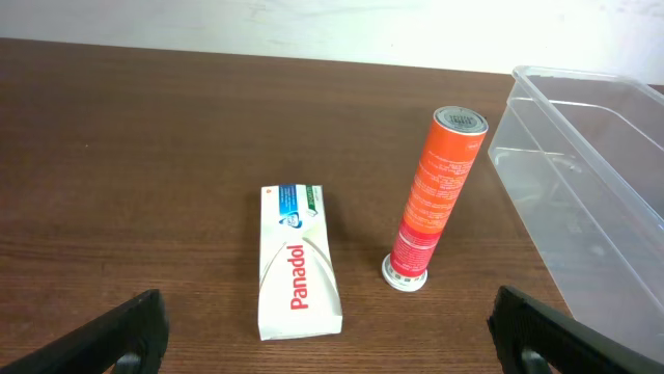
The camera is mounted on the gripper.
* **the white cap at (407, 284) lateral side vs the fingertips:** right
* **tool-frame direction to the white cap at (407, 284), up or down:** down
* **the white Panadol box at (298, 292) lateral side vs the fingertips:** left
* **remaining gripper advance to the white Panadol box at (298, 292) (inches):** 3.6
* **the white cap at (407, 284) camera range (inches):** 9.7
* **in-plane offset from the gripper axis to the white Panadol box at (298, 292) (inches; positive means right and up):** (-0.8, -3.1)
